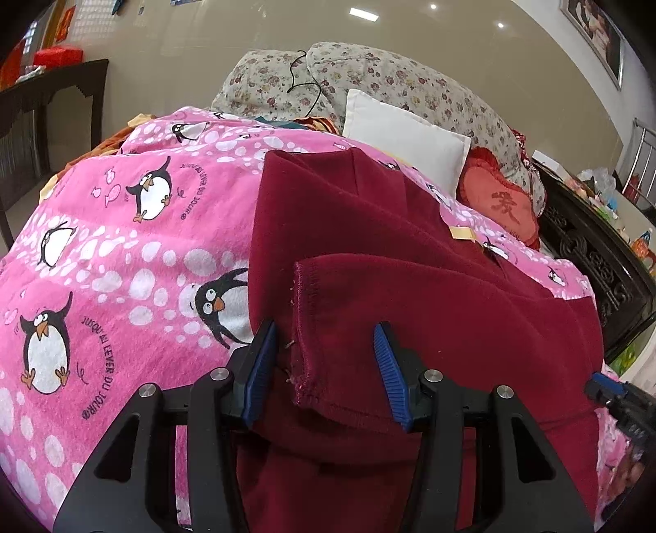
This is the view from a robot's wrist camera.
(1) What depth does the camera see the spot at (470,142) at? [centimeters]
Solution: 65.0
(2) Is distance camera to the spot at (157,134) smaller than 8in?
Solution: nope
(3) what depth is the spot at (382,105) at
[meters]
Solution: 0.609
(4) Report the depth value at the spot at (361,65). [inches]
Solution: 23.2
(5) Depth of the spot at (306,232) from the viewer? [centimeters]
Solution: 11.5
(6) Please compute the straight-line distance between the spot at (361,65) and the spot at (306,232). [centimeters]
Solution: 78.3
